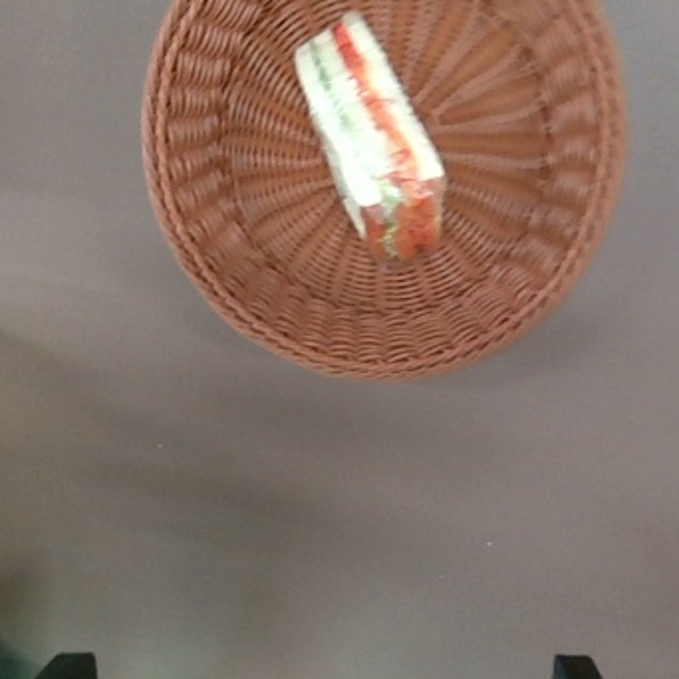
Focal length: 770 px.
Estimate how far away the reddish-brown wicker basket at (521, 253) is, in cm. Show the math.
True size: about 29.3 cm
Edges: (143, 154), (622, 154)
Size in the image = 622 - 143 = 479 px
Depth = focal length * true size / size in the image = 770 * 29.3 / 479 = 47.1 cm
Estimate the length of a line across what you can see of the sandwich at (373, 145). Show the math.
True size: about 15.2 cm
Edges: (318, 34), (425, 249)
Size in the image = sqrt((425 - 318)^2 + (249 - 34)^2) = 240 px
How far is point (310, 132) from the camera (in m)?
0.499
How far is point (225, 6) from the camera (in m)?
0.458
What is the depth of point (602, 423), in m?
0.582
